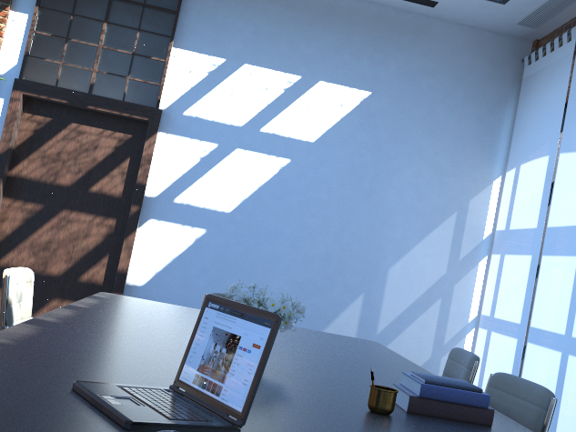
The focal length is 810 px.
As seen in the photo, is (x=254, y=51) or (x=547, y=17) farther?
(x=254, y=51)

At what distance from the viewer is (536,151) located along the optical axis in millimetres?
7469

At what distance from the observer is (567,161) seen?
22.0 ft

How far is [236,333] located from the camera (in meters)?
2.01

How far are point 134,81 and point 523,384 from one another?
5.65 metres

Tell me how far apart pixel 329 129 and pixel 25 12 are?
3153mm

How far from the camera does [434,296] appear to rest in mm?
8175

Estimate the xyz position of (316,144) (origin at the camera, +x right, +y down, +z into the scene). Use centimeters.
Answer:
(29, -73, 813)

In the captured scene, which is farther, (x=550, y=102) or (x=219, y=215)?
(x=219, y=215)

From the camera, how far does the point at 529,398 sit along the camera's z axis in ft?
10.4

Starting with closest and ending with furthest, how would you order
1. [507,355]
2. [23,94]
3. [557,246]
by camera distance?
1. [557,246]
2. [507,355]
3. [23,94]

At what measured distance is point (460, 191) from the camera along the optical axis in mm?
8242

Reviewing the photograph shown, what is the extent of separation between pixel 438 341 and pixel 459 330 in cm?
26

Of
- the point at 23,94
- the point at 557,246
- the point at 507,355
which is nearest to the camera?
the point at 557,246

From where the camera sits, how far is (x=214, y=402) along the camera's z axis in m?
1.97

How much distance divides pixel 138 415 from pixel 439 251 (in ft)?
22.0

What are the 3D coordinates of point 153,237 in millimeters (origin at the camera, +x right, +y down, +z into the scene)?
(-1303, 211, 7946)

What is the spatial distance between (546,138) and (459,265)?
5.41 feet

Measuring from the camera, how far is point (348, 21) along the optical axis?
8207 millimetres

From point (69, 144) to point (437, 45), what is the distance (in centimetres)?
383

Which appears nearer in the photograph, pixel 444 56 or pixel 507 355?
pixel 507 355

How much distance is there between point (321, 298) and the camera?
8.07m

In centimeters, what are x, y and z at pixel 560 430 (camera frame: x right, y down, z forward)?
(203, 160, 589)
